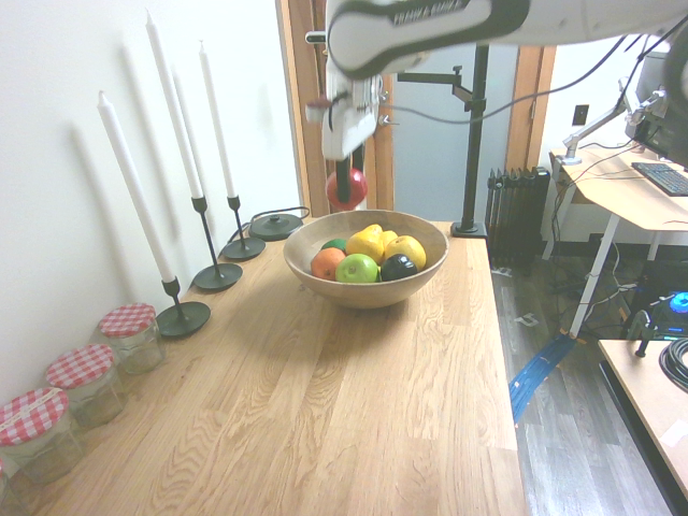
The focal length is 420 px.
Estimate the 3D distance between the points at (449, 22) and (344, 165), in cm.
30.7
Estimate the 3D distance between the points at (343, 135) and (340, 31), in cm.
16.0
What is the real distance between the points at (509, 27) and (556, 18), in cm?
4.7
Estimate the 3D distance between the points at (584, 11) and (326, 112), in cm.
34.7
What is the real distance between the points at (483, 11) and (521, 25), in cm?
4.4
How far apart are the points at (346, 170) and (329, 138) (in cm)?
9.4
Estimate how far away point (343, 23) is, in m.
0.522
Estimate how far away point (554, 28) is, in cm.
45.9
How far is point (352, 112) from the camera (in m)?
0.683
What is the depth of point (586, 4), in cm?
43.0
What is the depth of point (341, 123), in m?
0.644
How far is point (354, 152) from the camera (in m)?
0.796
